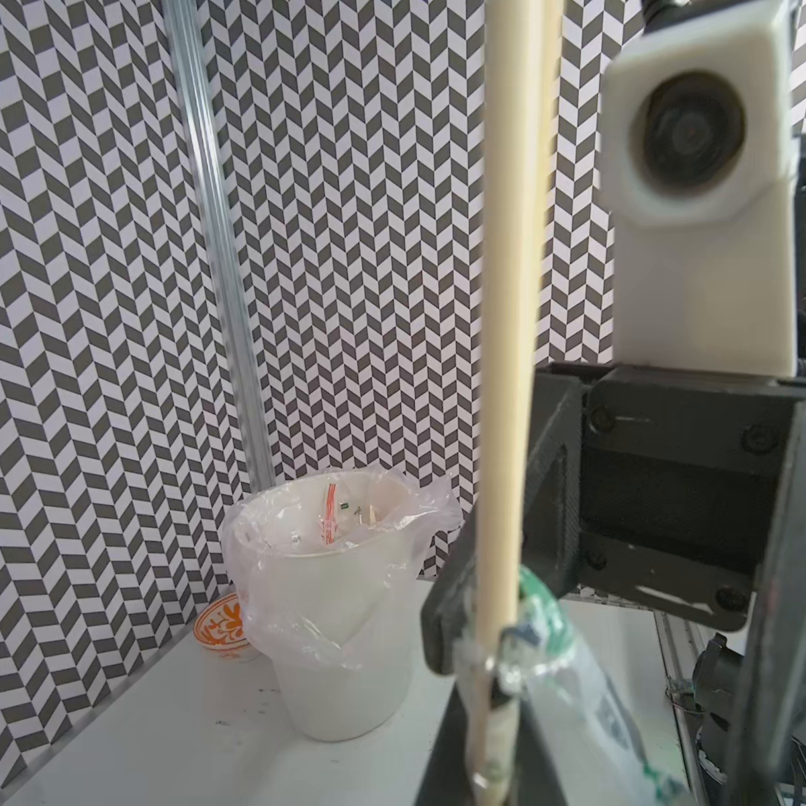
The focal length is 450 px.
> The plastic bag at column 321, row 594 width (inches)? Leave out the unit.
7.4
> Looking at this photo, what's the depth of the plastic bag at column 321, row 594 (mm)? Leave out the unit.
424
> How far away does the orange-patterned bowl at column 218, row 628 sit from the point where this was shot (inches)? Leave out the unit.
23.8
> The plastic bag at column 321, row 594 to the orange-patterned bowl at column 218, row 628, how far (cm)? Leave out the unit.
28.5
